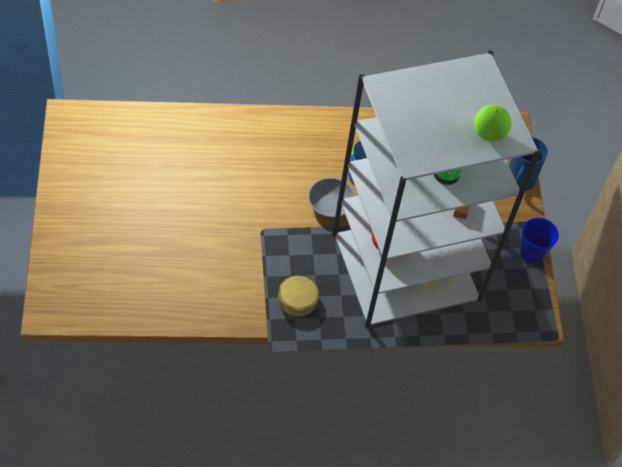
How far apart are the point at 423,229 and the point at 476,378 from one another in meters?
0.984

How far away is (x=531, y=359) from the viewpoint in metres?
3.297

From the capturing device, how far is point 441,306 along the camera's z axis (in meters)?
2.600

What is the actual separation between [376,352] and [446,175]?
1.107m

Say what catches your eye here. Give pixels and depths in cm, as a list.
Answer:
- bowl [327,196]: 273.3 cm

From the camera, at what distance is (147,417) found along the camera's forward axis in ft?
10.241

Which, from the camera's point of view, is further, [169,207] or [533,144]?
[169,207]

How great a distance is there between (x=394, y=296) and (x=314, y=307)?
0.177 metres

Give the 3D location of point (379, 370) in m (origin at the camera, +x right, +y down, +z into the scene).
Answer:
(0.181, 0.364, 3.244)

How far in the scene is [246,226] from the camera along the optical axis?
2.680 m

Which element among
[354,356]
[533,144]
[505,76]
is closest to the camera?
[533,144]

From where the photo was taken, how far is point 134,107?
283.2cm

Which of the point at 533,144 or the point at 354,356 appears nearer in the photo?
the point at 533,144

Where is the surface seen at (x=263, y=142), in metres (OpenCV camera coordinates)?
(-0.108, -0.211, 2.806)

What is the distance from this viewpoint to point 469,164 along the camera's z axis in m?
2.139

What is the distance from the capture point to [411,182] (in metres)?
2.274

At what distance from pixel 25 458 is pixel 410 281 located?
1.172 metres

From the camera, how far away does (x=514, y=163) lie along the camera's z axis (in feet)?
8.969
